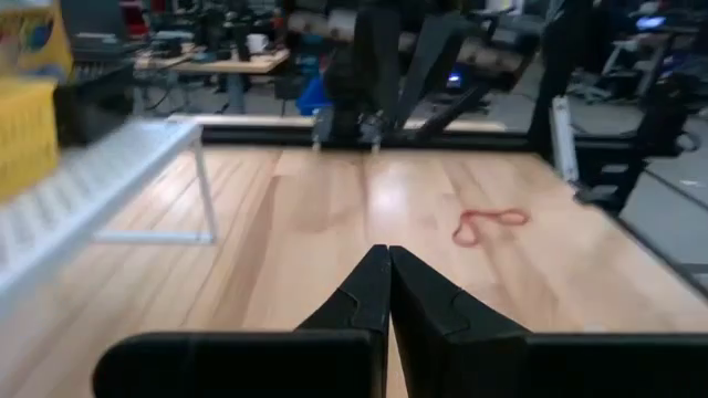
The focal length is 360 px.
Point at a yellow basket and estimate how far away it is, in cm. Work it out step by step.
Location: (28, 125)
Opposite edges: (29, 81), (29, 186)
Apparent size = 186 - 81 = 105 px
Real size ≈ 6.7 cm
Distance from the camera = focal length × real size / apparent size = 360 × 6.7 / 105 = 23.0 cm
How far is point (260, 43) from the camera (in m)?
1.963
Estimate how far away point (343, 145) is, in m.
0.660
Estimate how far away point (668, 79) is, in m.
0.630
